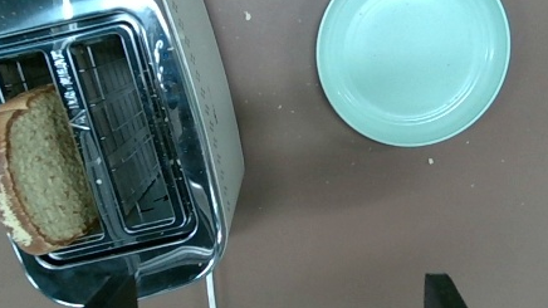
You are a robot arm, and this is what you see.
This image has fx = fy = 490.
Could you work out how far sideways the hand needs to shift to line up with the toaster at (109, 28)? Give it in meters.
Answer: Something like 0.123 meters to the left.
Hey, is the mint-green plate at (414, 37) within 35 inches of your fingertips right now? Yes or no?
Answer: Yes
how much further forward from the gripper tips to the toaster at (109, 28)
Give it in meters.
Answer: 0.162 meters ahead.
